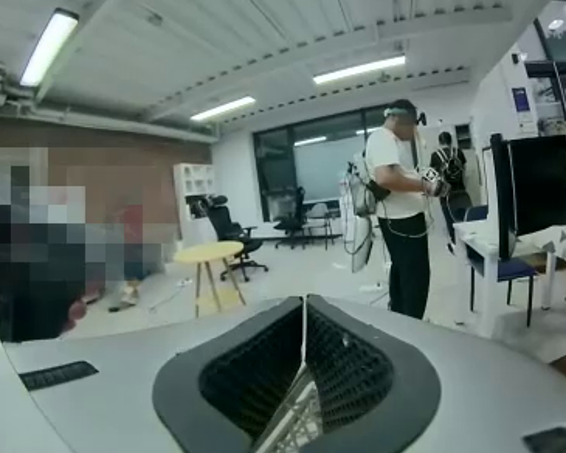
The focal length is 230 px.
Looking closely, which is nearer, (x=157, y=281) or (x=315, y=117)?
(x=157, y=281)

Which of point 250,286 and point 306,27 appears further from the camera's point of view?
point 250,286

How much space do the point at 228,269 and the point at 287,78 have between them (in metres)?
2.978

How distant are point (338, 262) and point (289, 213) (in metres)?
1.910

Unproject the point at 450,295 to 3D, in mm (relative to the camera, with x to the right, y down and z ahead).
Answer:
(1452, 662, 1786)

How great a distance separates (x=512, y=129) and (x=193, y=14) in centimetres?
502.7

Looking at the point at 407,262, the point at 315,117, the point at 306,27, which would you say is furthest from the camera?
the point at 315,117

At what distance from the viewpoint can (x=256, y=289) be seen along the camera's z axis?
9.131ft

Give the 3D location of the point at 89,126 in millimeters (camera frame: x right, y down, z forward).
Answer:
(-2982, -1378, 2806)

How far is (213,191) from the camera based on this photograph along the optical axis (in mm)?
5198

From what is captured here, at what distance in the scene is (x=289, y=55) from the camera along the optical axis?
95.60 inches

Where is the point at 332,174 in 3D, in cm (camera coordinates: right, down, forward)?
(100.0, -103.5, 454.7)

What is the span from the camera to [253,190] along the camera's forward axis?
16.391 ft

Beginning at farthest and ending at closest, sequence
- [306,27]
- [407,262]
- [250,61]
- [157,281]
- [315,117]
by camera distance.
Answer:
1. [315,117]
2. [157,281]
3. [250,61]
4. [306,27]
5. [407,262]

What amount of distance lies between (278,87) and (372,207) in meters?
3.204

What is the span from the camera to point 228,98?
12.177ft

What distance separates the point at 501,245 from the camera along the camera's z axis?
0.657 metres

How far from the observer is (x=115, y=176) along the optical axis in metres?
3.495

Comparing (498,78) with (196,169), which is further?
(196,169)

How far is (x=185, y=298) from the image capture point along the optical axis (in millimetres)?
2710

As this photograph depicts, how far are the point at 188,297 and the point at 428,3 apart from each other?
4259 millimetres

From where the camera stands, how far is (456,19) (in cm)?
151.6

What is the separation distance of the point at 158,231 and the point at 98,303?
1639 mm
